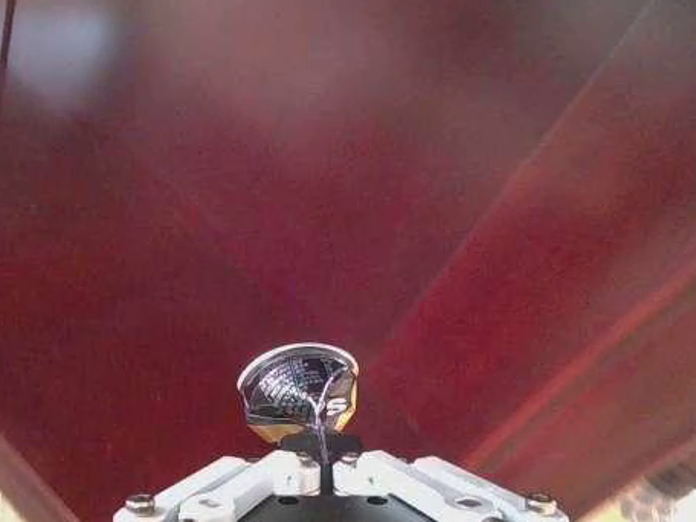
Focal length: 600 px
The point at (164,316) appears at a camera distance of 64.6 cm.
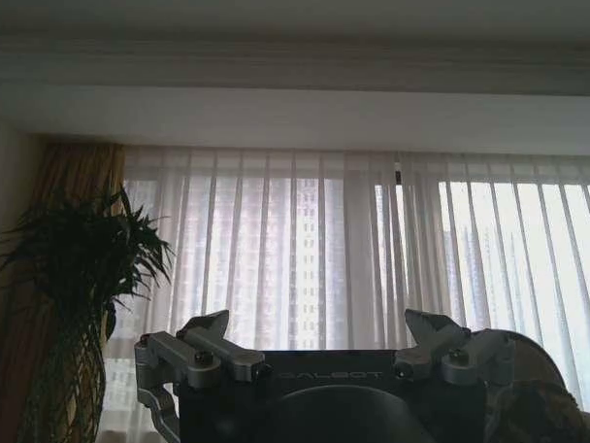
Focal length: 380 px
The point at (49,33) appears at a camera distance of 194.4 cm.
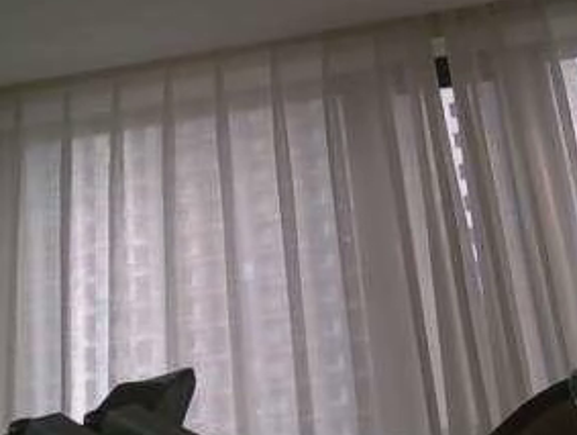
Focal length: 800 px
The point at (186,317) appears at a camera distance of 258.4 cm.
